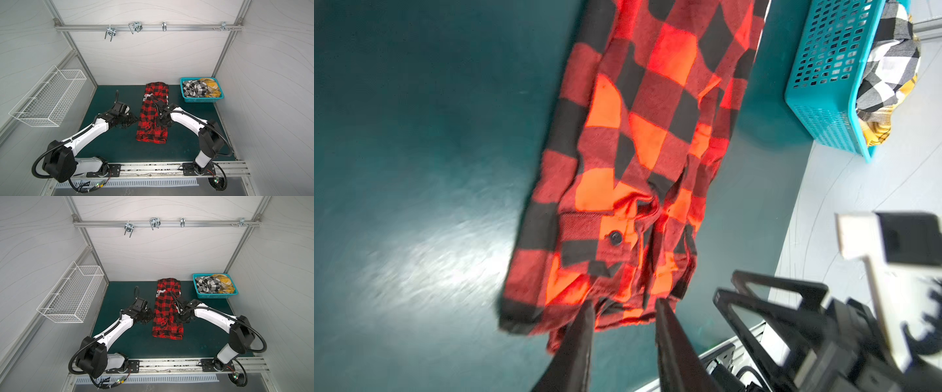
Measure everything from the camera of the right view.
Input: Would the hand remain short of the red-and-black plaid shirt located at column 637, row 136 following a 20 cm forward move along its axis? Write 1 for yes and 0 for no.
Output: 0
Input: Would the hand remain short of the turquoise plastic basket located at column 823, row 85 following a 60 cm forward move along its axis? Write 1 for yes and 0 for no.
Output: 0
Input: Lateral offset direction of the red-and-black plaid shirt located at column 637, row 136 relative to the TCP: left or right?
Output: right
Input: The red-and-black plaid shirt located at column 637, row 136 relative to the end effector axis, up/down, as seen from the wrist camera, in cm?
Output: 4 up
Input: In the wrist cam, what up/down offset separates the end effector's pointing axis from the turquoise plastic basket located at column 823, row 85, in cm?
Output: 7 up
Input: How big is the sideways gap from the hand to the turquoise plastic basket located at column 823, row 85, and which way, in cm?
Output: 32 right
